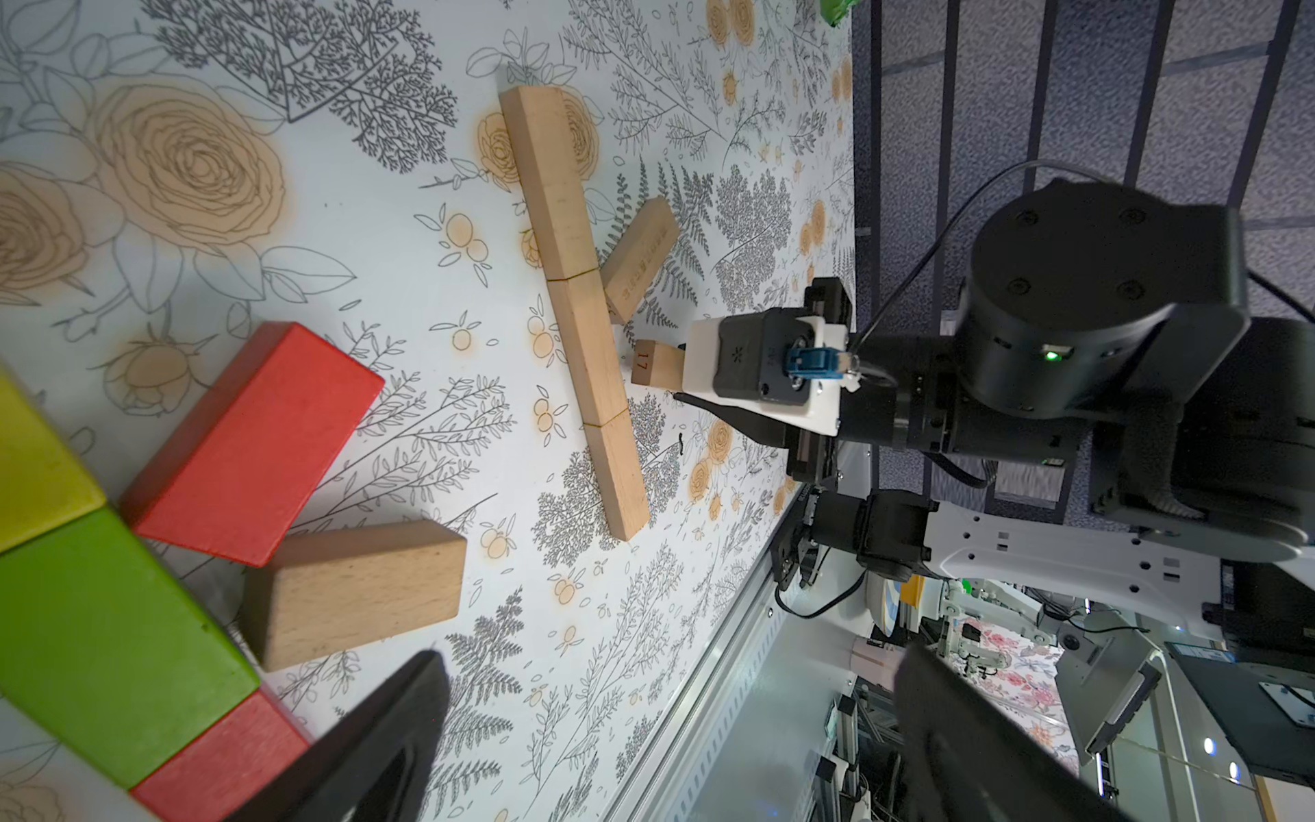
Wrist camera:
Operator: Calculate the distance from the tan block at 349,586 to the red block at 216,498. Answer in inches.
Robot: Roughly 1.7 inches.
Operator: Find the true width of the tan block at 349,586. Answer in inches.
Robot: Maybe 1.4 inches.
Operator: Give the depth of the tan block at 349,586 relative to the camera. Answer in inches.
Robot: It's 5.7 inches away.
